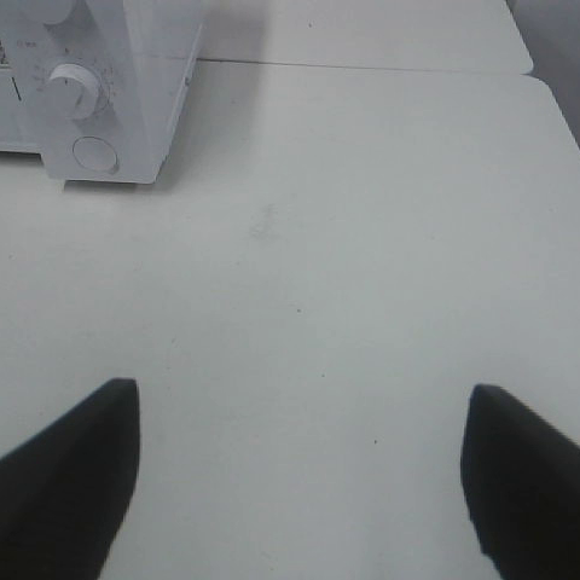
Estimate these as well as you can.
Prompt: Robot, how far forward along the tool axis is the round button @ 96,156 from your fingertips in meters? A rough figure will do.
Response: To be level with the round button @ 96,156, the gripper must still advance 0.39 metres.

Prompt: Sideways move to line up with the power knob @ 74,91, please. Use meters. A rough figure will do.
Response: The horizontal offset in the image from the tool tip to the power knob @ 74,91 is 0.16 metres left.

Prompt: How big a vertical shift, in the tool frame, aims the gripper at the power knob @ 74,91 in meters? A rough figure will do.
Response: On the wrist cam picture, the power knob @ 74,91 is away from where the fingers aim, vertically, by 0.03 metres up.

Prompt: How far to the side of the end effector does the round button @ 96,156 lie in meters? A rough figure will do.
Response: The arm's lateral step to align the jaws with the round button @ 96,156 is 0.16 metres left.

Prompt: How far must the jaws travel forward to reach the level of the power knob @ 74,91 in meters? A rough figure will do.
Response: The along-axis distance from the fingertips to the power knob @ 74,91 works out to 0.35 metres.

